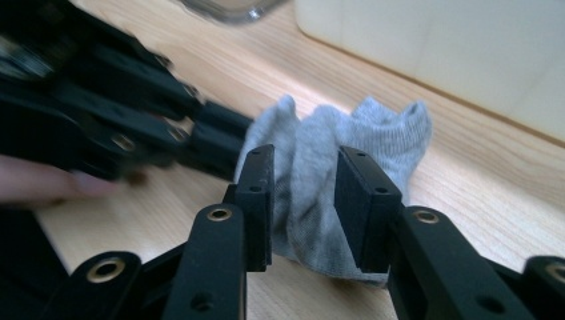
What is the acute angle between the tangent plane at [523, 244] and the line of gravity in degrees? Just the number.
90

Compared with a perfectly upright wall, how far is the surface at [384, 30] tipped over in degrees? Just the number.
2

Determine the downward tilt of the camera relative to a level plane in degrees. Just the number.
57

